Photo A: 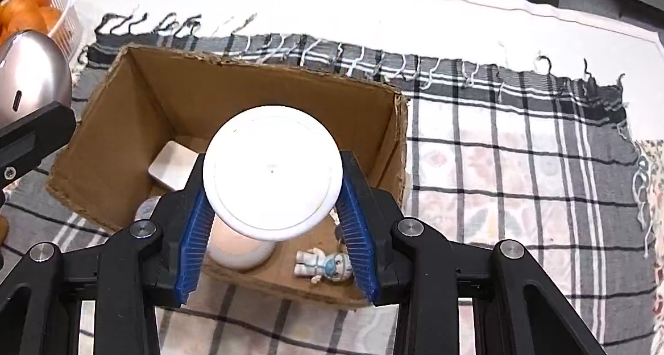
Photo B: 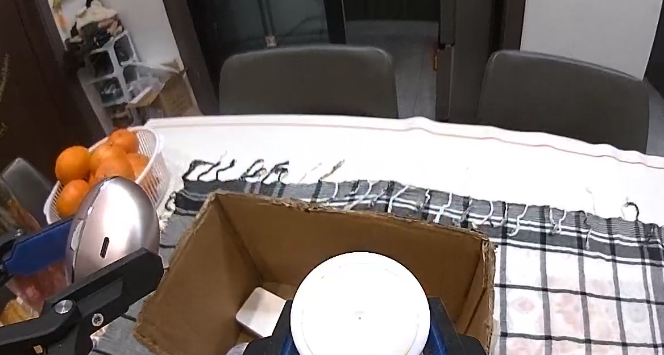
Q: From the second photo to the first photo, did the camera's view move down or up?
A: down
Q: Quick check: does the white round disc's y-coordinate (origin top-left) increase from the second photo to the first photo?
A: no
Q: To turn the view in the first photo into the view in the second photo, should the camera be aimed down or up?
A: up
